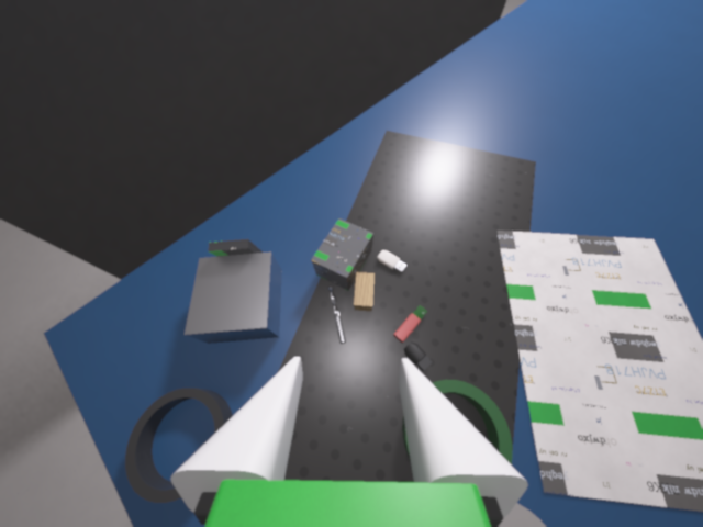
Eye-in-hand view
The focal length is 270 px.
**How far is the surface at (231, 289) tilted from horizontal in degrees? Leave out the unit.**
0

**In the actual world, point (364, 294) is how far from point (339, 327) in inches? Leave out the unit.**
2

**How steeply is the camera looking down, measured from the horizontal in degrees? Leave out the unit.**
63

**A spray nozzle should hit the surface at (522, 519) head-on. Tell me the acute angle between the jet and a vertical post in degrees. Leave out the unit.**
0

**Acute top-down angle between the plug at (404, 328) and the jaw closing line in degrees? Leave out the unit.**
48

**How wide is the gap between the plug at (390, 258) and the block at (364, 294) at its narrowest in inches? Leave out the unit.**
1

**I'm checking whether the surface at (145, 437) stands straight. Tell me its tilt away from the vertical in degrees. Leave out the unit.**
1

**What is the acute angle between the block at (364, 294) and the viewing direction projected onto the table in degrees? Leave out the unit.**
8

